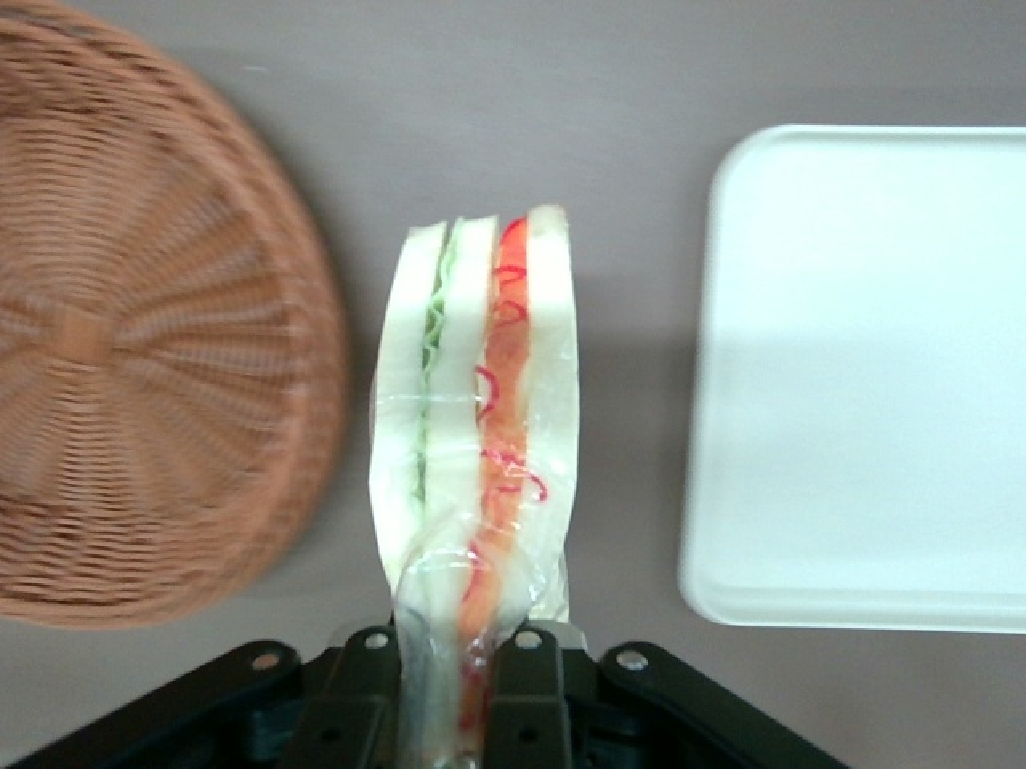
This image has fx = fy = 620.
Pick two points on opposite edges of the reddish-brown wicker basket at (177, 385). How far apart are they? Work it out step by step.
Actual size ≈ 25.6 cm
Edge pixels: (173, 63), (173, 616)
Size in pixels = 616 - 63 = 553 px
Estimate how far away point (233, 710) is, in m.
0.098
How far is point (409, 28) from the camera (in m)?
0.294
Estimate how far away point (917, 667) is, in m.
0.368
